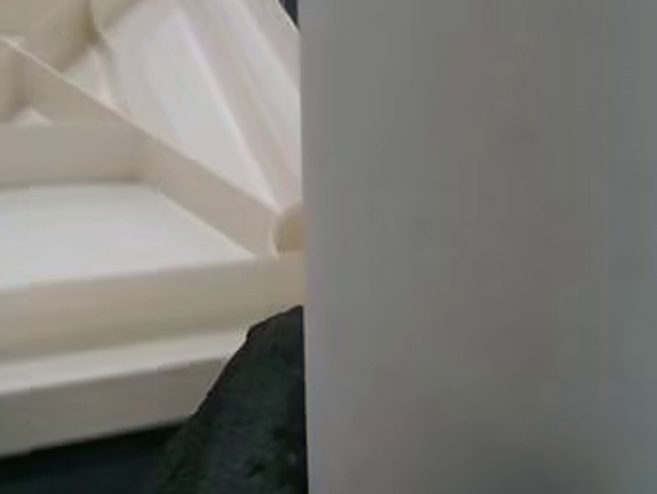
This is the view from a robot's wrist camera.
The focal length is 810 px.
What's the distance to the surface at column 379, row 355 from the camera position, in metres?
0.056 metres

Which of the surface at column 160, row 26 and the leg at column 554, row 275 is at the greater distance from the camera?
the surface at column 160, row 26

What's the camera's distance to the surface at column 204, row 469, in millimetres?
65 millimetres

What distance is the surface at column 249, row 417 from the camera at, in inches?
2.7 inches

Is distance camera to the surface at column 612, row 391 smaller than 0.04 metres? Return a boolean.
false

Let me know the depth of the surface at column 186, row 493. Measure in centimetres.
6.3 centimetres

